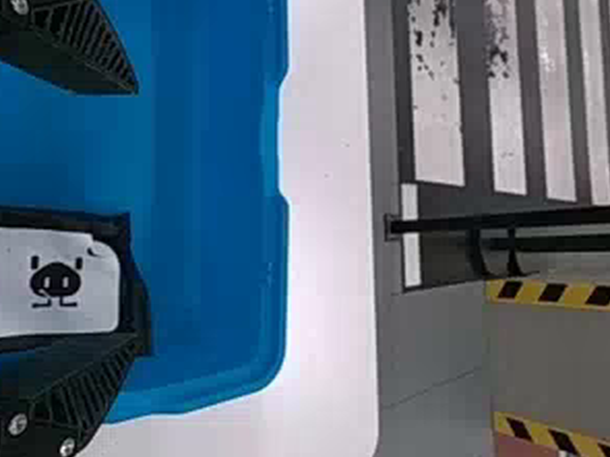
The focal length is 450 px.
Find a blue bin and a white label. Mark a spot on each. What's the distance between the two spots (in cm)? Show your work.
Blue bin: at (162, 156), depth: about 31.8 cm
White label: at (52, 269), depth: about 24.0 cm
Difference in the image plane: about 7.9 cm
Depth difference = 31.8 - 24.0 = 7.8 cm
Straight-line distance = sqrt(difference in the image plane^2 + depth difference^2) = sqrt(7.9^2 + 7.8^2) = 11.1 cm
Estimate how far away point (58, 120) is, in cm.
27.5
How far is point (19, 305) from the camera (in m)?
0.23
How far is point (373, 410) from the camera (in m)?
0.45
